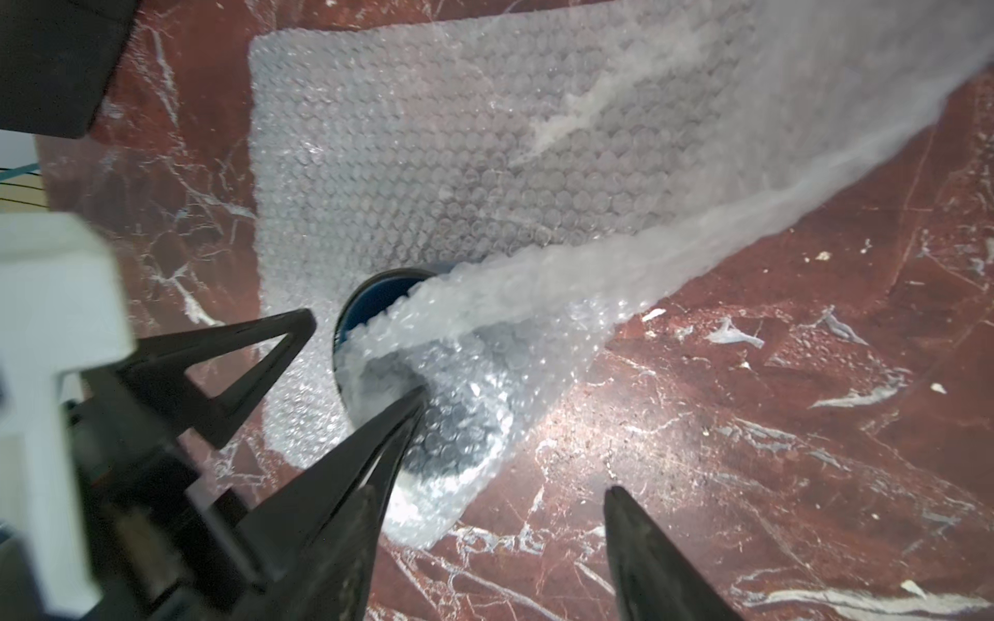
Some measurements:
the bubble wrap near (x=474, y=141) left-right relation to gripper:
Left
lens-to-bubble wrap distance:
21cm
gripper-frame up/down to the bubble wrap:
Up by 8cm
